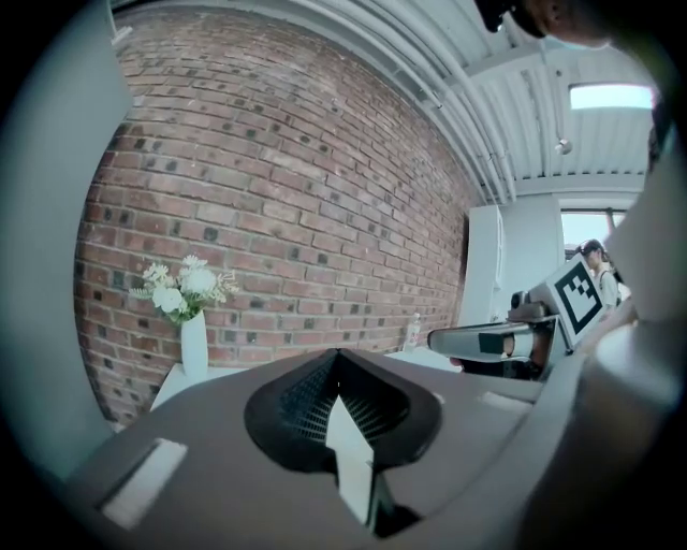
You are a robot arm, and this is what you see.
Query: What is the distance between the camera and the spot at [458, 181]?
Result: 124.4 centimeters.
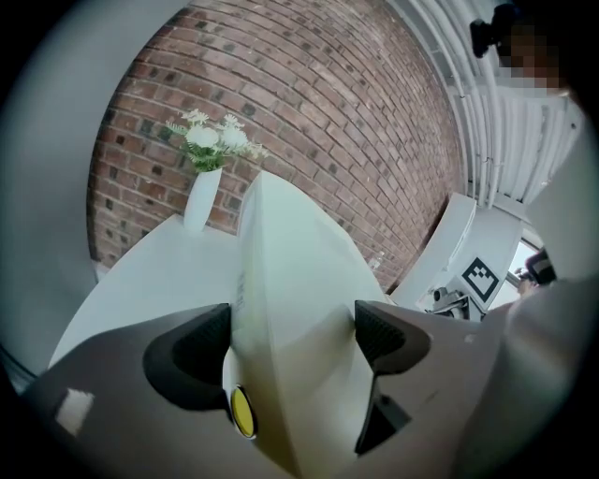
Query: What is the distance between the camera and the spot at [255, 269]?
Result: 8.4 centimeters.
